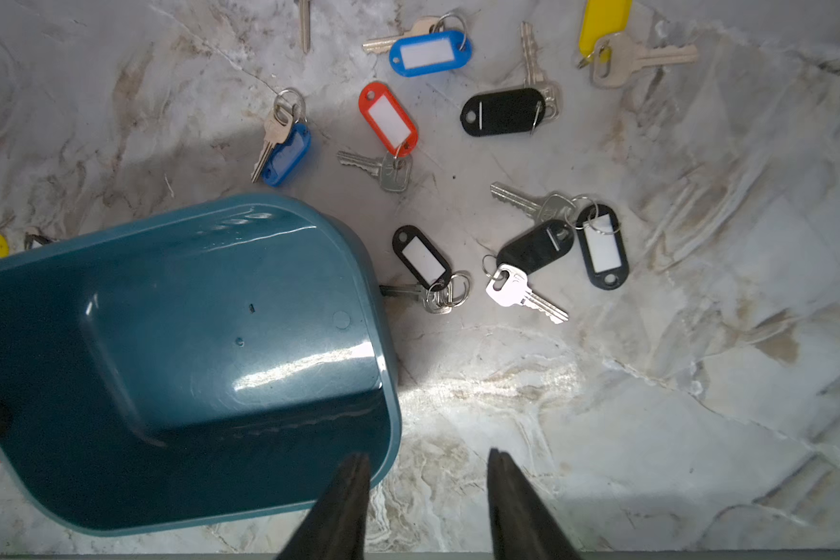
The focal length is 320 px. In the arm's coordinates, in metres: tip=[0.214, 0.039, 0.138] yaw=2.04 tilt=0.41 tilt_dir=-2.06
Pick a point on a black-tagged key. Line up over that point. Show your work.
Black-tagged key: at (511, 110)
Where the gripper would land: (477, 341)
Gap right in the picture: about 0.018 m
Gap up in the picture: about 0.132 m
Picture right, in the arm's axes = (cos(yaw), sin(yaw)) = (cos(2.04), sin(2.04)) = (-0.452, 0.892)
Picture up, in the arm's axes = (-sin(yaw), cos(yaw)) = (-0.892, -0.452)
Move = gap right * picture right + gap up * picture up = 0.018 * (-0.452, 0.892) + 0.132 * (-0.892, -0.452) = (-0.126, -0.044) m
Goal = tip + move = (0.214, 0.039) + (-0.126, -0.044) = (0.088, -0.005) m
Length of the move = sqrt((-0.126)^2 + (-0.044)^2) = 0.133 m
Lined up to begin with (within 0.02 m)? 0.133 >= 0.02, so no
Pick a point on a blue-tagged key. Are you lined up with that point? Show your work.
Blue-tagged key: at (290, 150)
Where the gripper would land: (477, 341)
Gap right in the picture: about -0.128 m
Gap up in the picture: about 0.119 m
Picture right, in the arm's axes = (cos(yaw), sin(yaw)) = (cos(2.04), sin(2.04)) = (-0.452, 0.892)
Picture up, in the arm's axes = (-sin(yaw), cos(yaw)) = (-0.892, -0.452)
Move = gap right * picture right + gap up * picture up = -0.128 * (-0.452, 0.892) + 0.119 * (-0.892, -0.452) = (-0.048, -0.168) m
Goal = tip + move = (0.214, 0.039) + (-0.048, -0.168) = (0.166, -0.129) m
Length of the move = sqrt((-0.048)^2 + (-0.168)^2) = 0.175 m
Lined up (within 0.02 m)? 0.175 >= 0.02, so no
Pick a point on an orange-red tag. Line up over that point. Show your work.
Orange-red tag: at (383, 112)
Where the gripper would land: (477, 341)
Gap right in the picture: about -0.061 m
Gap up in the picture: about 0.137 m
Picture right, in the arm's axes = (cos(yaw), sin(yaw)) = (cos(2.04), sin(2.04)) = (-0.452, 0.892)
Picture up, in the arm's axes = (-sin(yaw), cos(yaw)) = (-0.892, -0.452)
Move = gap right * picture right + gap up * picture up = -0.061 * (-0.452, 0.892) + 0.137 * (-0.892, -0.452) = (-0.095, -0.116) m
Goal = tip + move = (0.214, 0.039) + (-0.095, -0.116) = (0.119, -0.077) m
Length of the move = sqrt((-0.095)^2 + (-0.116)^2) = 0.150 m
Lined up to begin with (within 0.02 m)? 0.150 >= 0.02, so no
